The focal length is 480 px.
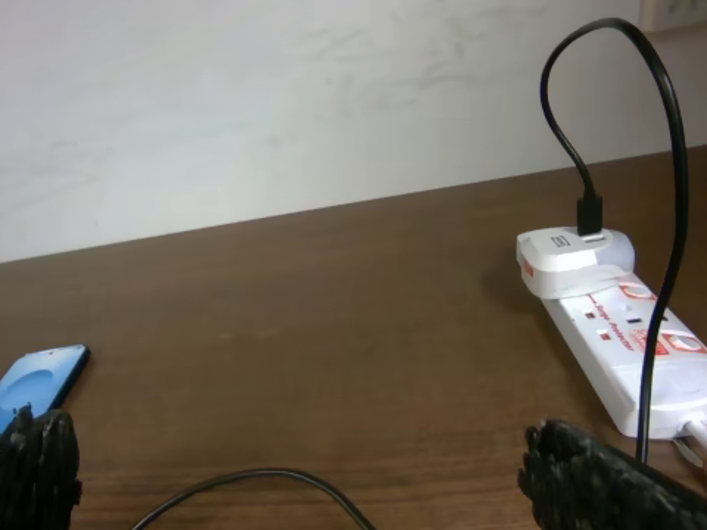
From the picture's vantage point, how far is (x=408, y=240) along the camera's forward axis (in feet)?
1.707

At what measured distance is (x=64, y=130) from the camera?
55.7 cm

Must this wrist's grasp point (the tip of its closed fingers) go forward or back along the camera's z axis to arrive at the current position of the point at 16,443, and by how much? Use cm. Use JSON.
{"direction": "back", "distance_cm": 2.3}

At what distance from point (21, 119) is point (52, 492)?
2.048 feet

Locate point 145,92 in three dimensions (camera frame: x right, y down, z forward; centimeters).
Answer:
(-24.6, -20.5, 54.1)

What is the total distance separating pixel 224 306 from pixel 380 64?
1.057 ft

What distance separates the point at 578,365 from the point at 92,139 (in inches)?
22.56

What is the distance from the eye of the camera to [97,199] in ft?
1.984

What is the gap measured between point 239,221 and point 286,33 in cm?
24.2

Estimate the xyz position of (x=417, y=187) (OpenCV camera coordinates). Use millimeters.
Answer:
(81, -99, 623)

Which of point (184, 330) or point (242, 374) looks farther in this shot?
point (184, 330)

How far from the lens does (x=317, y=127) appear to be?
1.888ft

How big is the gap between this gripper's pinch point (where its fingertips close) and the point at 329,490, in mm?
203

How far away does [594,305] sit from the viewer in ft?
1.125

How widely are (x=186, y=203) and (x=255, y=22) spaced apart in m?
0.240

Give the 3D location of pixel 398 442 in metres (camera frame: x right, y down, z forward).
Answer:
(0.027, 0.109, 0.298)

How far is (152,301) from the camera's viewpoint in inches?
19.23

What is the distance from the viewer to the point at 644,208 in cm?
50.5

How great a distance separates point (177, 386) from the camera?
0.369m

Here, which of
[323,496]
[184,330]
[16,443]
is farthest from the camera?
[184,330]

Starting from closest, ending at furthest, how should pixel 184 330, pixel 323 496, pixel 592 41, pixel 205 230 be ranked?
1. pixel 323 496
2. pixel 184 330
3. pixel 592 41
4. pixel 205 230

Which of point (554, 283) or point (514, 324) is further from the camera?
point (514, 324)

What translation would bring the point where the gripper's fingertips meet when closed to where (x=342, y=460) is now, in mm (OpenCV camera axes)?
(2, 85, 198)

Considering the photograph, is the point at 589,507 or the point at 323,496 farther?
the point at 323,496

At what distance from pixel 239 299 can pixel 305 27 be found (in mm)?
306

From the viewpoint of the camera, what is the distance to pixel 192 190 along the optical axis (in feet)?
1.991

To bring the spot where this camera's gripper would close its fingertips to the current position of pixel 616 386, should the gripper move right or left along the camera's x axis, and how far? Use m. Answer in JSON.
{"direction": "right", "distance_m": 0.159}
